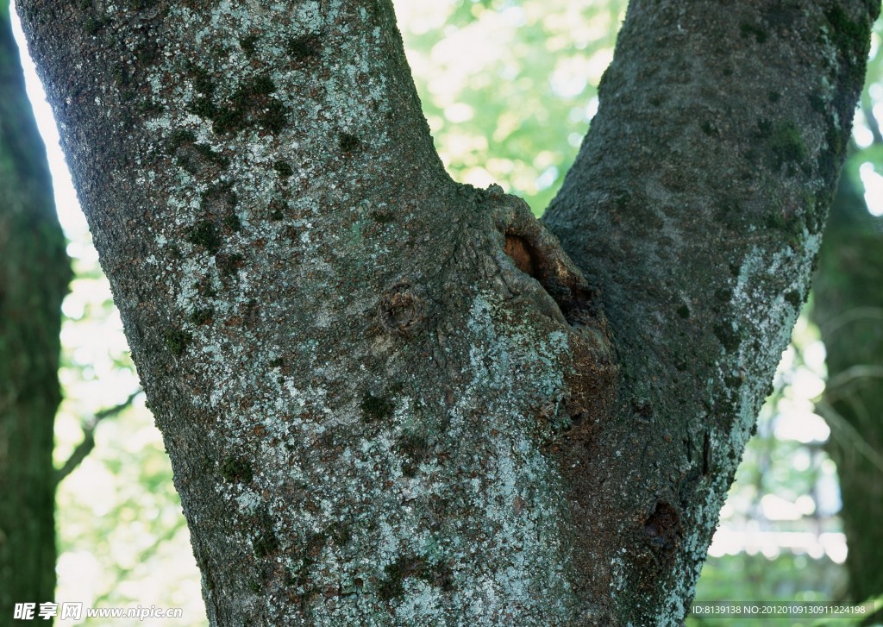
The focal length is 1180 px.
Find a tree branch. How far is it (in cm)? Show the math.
Pixel: (90, 437)
Edges: (55, 482), (138, 390)
Apparent size = sqrt((138 - 55)^2 + (482 - 390)^2) = 124 px
True size: about 28.0 cm
Distance = focal length * true size / apparent size = 1180 * 28.0 / 124 = 266.5 cm
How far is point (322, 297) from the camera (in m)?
1.42
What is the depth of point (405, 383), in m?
1.40
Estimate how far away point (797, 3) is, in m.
1.73
